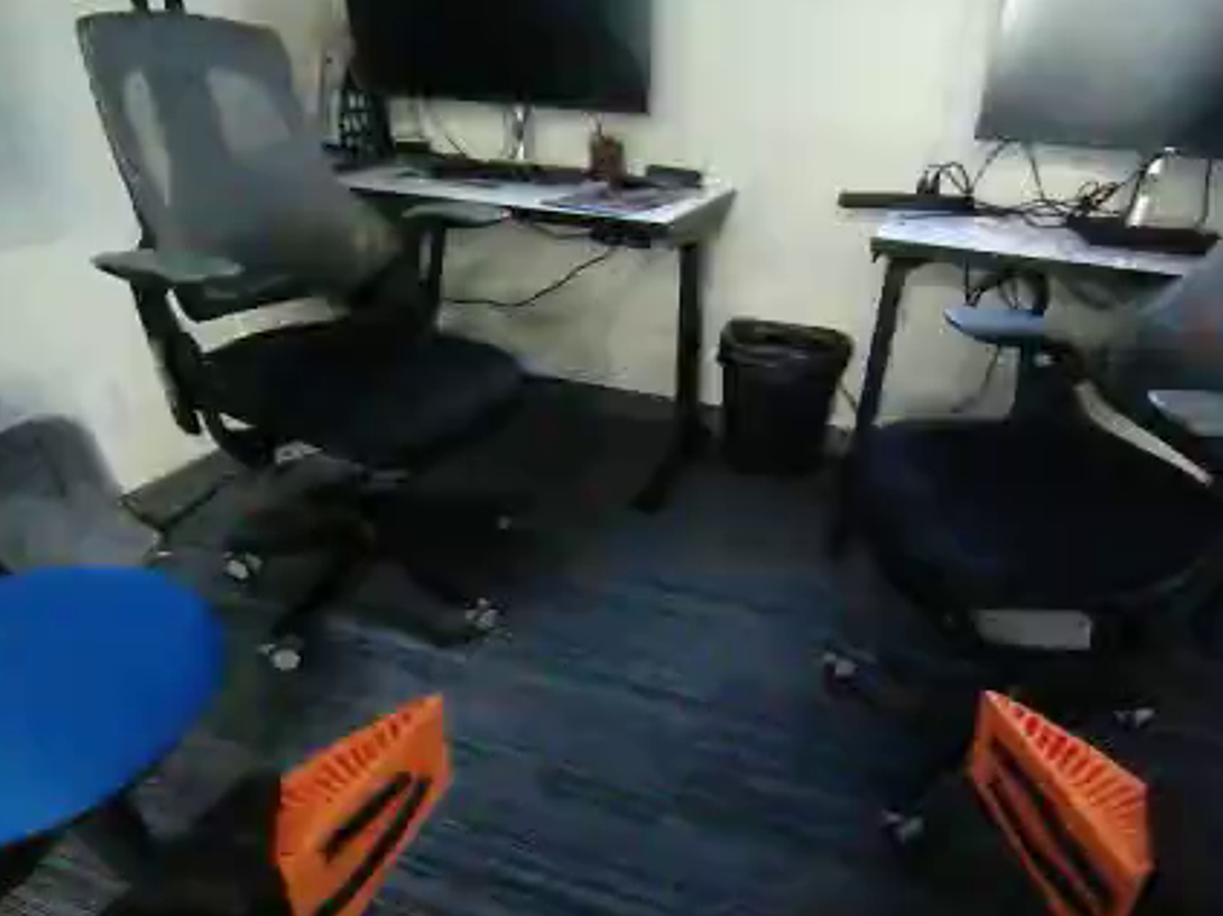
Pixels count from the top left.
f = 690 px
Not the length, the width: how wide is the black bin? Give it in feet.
roughly 1.1 feet
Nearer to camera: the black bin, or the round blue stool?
the round blue stool
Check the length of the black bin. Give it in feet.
roughly 1.5 feet
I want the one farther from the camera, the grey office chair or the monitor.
the monitor
